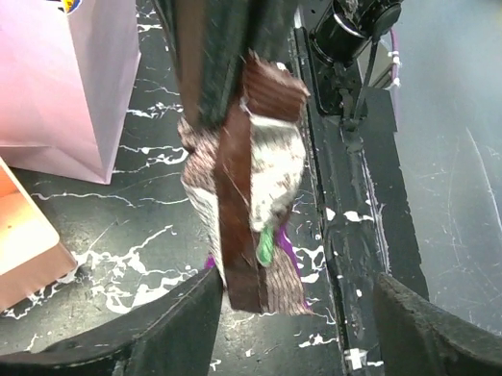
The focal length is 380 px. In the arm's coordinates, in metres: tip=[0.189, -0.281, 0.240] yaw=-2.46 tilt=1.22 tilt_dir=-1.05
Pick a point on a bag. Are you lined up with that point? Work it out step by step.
Bag: at (69, 64)
Where the gripper would land if lowered straight down: (291, 283)
Offset right in the picture ≈ -0.106 m
Offset up in the picture ≈ 0.114 m
Picture right, in the arm's axes = (cos(yaw), sin(yaw)) = (cos(-2.46), sin(-2.46)) = (-0.777, -0.630)
Picture up, in the arm's axes = (-sin(yaw), cos(yaw)) = (0.630, -0.777)
Move = offset right · picture right + offset up · picture up = -0.106 · (-0.777, -0.630) + 0.114 · (0.630, -0.777) = (0.154, -0.022) m
Target = tip + move = (0.189, -0.281) + (0.154, -0.022) = (0.343, -0.303) m
Length of the move = √(0.154² + (-0.022)²) = 0.156 m
Lined up (within 0.02 m)? 0.156 ≥ 0.02, so no
